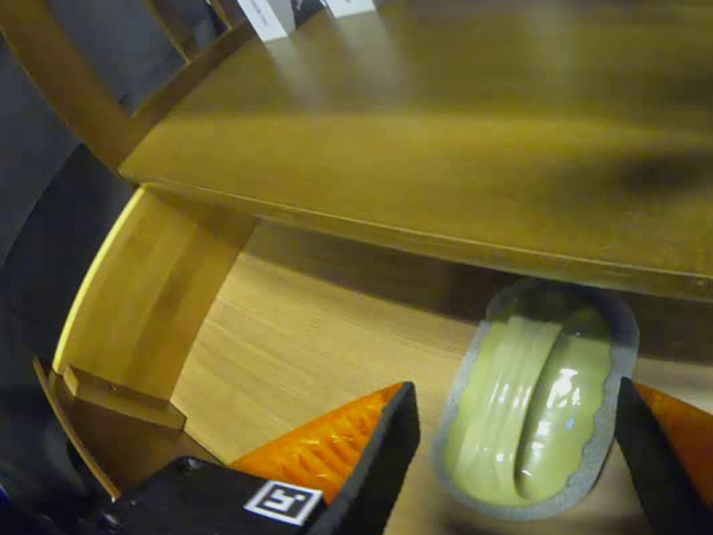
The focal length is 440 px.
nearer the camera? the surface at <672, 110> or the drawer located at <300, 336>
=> The surface at <672, 110>, it seems.
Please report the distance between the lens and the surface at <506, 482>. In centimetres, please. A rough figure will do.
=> 14 cm from the camera.
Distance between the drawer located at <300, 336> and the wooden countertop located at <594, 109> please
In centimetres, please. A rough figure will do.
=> 21 cm
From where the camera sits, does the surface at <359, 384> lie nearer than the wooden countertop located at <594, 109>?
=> no
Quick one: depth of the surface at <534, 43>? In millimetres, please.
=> Maybe 135 mm.
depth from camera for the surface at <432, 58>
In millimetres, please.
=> The depth is 158 mm.
